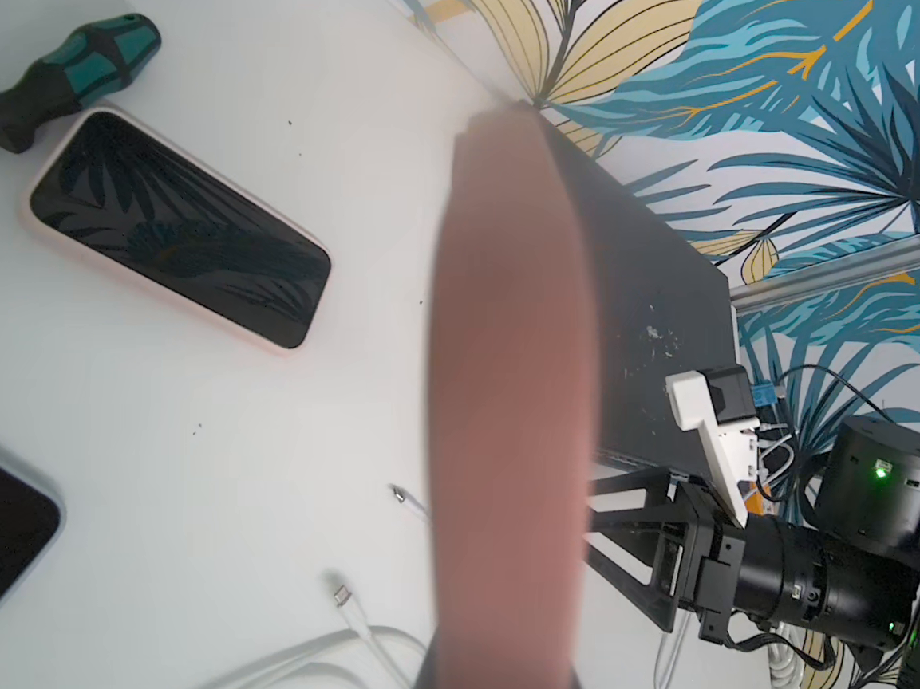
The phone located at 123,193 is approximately 7 cm in width.
